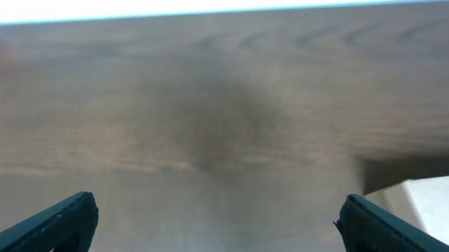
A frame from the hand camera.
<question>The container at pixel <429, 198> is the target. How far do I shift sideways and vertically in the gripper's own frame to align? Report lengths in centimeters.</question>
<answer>right 22.7cm; down 12.6cm</answer>
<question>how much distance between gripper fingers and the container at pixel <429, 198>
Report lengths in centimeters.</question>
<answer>29.3cm</answer>
